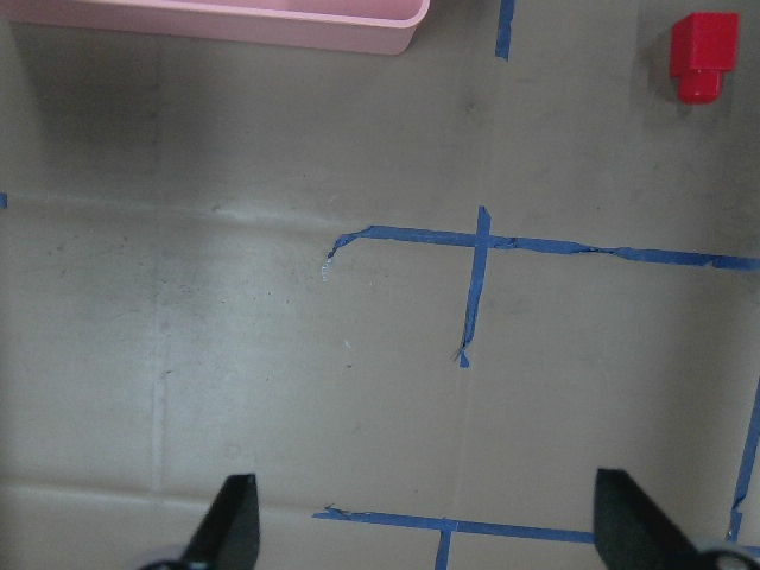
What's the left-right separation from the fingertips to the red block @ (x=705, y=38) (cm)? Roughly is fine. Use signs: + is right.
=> 21
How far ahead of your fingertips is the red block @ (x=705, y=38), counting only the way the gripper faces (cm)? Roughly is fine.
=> 24
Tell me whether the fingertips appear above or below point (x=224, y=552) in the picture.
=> above
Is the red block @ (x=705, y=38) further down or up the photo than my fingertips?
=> up
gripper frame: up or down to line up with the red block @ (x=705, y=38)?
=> up
